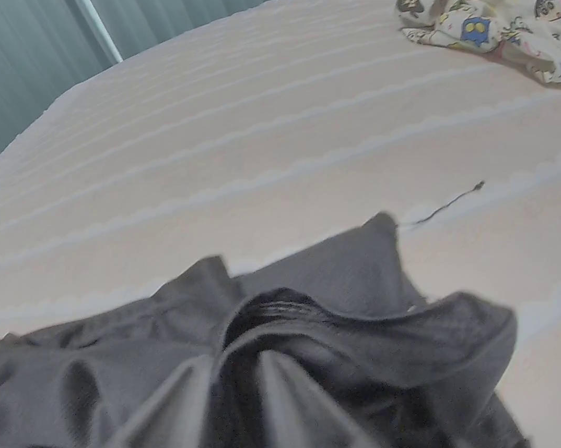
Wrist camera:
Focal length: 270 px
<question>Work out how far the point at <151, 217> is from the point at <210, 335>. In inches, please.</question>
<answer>5.3</answer>
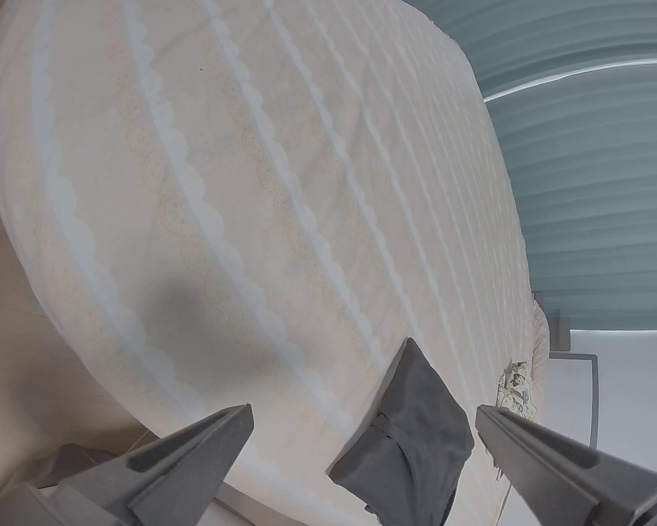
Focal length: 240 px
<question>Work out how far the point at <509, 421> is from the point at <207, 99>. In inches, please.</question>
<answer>10.0</answer>
